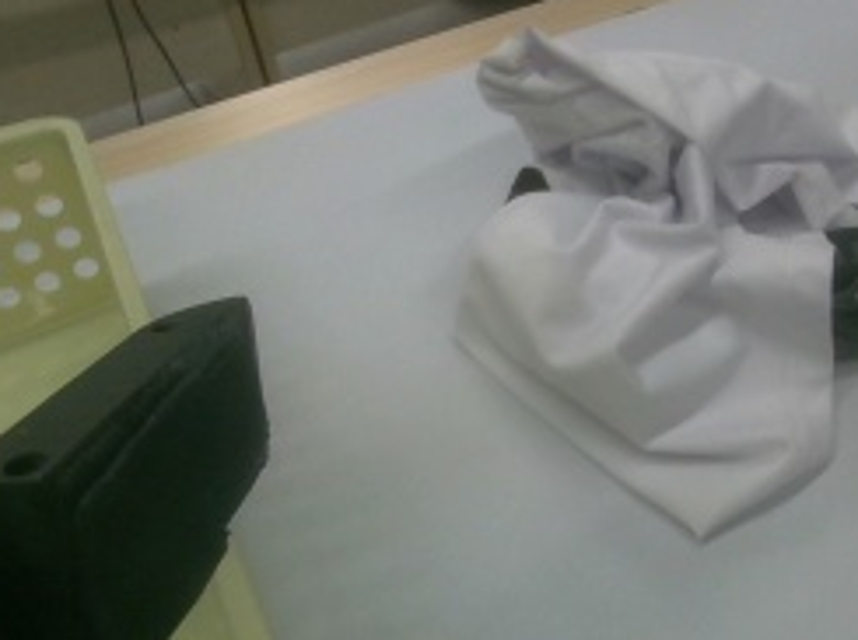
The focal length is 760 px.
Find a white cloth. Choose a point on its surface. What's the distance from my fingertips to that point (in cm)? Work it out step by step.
Where the fingertips would meet: pixel (594, 330), depth: about 11.4 cm
White cloth: pixel (646, 320), depth: about 24.3 cm
Forward = object depth - fingertip depth = 24.3 - 11.4 = 12.9 cm
Right of the fingertips: about 2.8 cm
Down from the fingertips: about 0.5 cm
Total distance = sqrt(forward^2 + right^2 + down^2) = sqrt(12.9^2 + 2.8^2 + 0.5^2) = 13.2 cm
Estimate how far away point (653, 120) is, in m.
0.273
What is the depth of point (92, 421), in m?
0.066
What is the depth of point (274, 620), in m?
0.218
